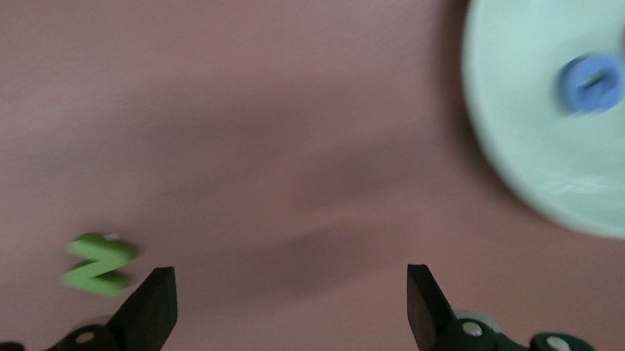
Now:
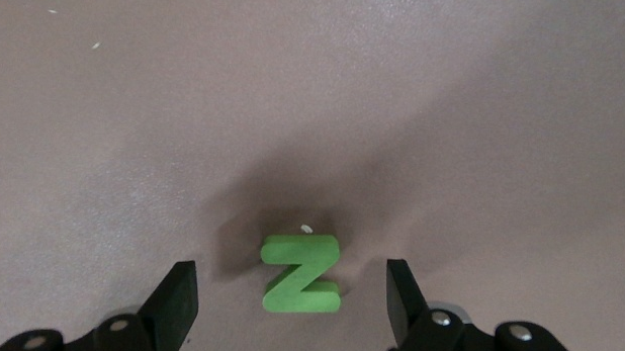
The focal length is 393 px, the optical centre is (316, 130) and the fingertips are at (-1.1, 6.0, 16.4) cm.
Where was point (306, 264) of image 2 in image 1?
[102, 261]
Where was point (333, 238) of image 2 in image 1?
[128, 248]
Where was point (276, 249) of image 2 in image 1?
[81, 246]
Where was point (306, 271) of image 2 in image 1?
[100, 265]
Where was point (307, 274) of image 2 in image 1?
[101, 268]
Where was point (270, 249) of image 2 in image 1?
[77, 245]
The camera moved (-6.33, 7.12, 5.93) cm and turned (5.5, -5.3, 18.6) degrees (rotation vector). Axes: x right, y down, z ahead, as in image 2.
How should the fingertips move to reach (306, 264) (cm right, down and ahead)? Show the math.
Match in image 1: (102, 261)
Lens distortion: small
With the camera's turn undone = (102, 261) rotated by (-5.5, 5.3, -18.6) degrees = (196, 355)
Shift in x = 196 - 306 = -110 px
Pixels from centre = 196 - 316 = -120 px
Depth = (focal length * move right - pixels from centre * move ahead) / shift = (393 * (-6.33) - (-120) * 5.93) / (-110) = (-2487.69 - (-711.6)) / (-110) = -1776.09 / (-110) = 16.1 cm
Right of the camera = (x - centre x) * depth / focal length = (306 - 316) * 16.1 / 393 = -0.4 cm
Down from the camera = (y - centre y) * depth / focal length = (264 - 130) * 16.1 / 393 = 5.5 cm
From the fingertips = (right, down, depth) - fingertips = (-0.4, 5.5, 16.1) - (-1.1, 6.0, 16.4) = (0.7, -0.5, -0.3) cm
Would closing now pinch that exact spot? yes
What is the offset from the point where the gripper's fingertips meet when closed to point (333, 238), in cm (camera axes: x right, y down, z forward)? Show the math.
Match in image 1: (128, 248)
Lens distortion: small
With the camera's turn undone = (128, 248) rotated by (-5.5, 5.3, -18.6) degrees = (217, 334)
Shift in x = 217 - 333 = -116 px
Pixels from centre = 217 - 316 = -99 px
Depth = (focal length * move right - pixels from centre * move ahead) / shift = (393 * (-6.33) - (-99) * 5.93) / (-116) = (-2487.69 - (-587.07)) / (-116) = -1900.62 / (-116) = 16.4 cm
Right of the camera = (x - centre x) * depth / focal length = (333 - 316) * 16.4 / 393 = 0.7 cm
Down from the camera = (y - centre y) * depth / focal length = (238 - 130) * 16.4 / 393 = 4.5 cm
From the fingertips = (right, down, depth) - fingertips = (0.7, 4.5, 16.4) - (-1.1, 6.0, 16.4) = (1.8, -1.5, 0.0) cm
Would closing now pinch that exact spot? maybe
